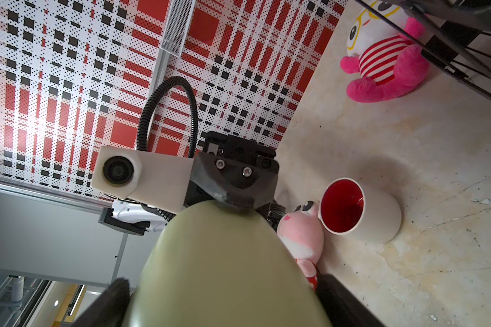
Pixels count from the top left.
**What's the horizontal offset of the white mug from the tool tip in this view in cm? Answer in a sentence.**
Seen from the wrist camera, the white mug is offset from the fingertips by 21.5 centimeters to the right.

**How much more must the gripper move forward for its fingers to be level with the white mug in cm? Answer in a sentence.**
Along where the gripper points, the separation between its tips and the white mug is 19.1 centimeters.

